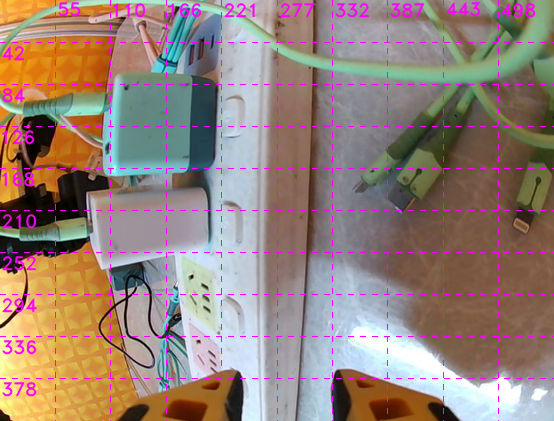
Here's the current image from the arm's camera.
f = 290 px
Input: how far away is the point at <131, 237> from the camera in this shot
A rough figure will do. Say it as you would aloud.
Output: ten centimetres
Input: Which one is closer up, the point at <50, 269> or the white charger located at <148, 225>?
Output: the white charger located at <148, 225>
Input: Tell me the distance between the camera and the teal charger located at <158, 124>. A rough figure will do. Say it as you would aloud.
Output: ten centimetres
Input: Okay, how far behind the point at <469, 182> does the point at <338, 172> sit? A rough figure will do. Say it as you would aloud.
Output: four centimetres
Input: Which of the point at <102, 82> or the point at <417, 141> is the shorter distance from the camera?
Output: the point at <417, 141>
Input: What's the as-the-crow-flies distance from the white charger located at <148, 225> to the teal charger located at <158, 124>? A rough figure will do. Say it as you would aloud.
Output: four centimetres
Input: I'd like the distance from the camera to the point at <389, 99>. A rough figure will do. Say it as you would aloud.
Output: nine centimetres
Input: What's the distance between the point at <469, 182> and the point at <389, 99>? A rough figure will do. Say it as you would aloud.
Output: four centimetres
